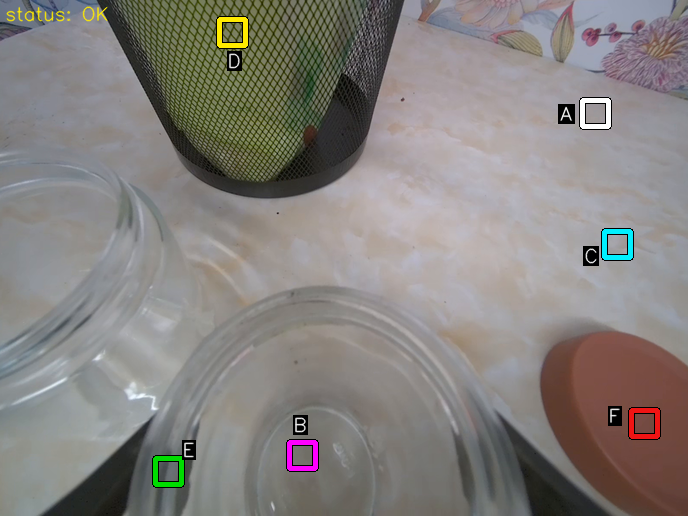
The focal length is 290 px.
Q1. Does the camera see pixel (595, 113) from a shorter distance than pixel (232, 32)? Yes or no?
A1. No

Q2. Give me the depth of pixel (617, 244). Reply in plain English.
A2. 25 centimetres or so.

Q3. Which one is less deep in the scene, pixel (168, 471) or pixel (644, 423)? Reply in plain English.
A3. I'd say pixel (168, 471).

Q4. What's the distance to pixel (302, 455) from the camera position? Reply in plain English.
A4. The camera is 14 centimetres from pixel (302, 455).

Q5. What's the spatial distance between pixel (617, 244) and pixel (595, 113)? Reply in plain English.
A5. Straight line: 19 centimetres.

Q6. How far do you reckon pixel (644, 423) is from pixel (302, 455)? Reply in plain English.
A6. Around 17 centimetres.

